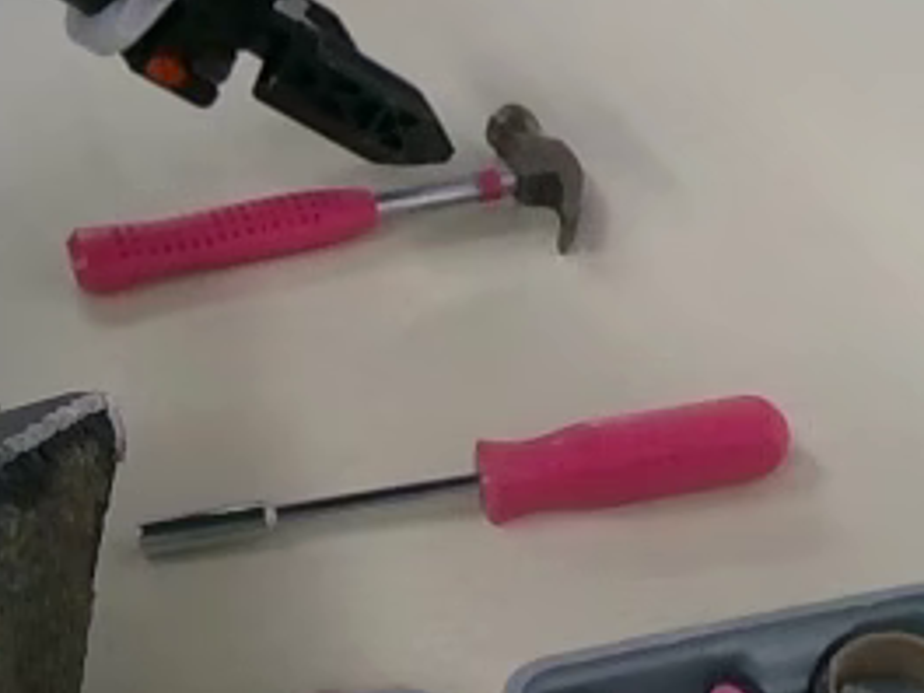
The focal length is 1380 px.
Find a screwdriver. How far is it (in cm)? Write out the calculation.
Pixel: (719, 442)
Edge pixels: (141, 540), (790, 432)
Size in the image = sqrt((790 - 141)^2 + (540 - 432)^2) = 658 px
True size ≈ 16.8 cm
Depth = focal length * true size / size in the image = 1380 * 16.8 / 658 = 35.2 cm
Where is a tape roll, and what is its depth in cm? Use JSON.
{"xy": [876, 652], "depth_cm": 30.6}
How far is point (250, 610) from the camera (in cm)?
32.5
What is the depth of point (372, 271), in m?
0.44
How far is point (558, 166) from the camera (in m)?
0.45
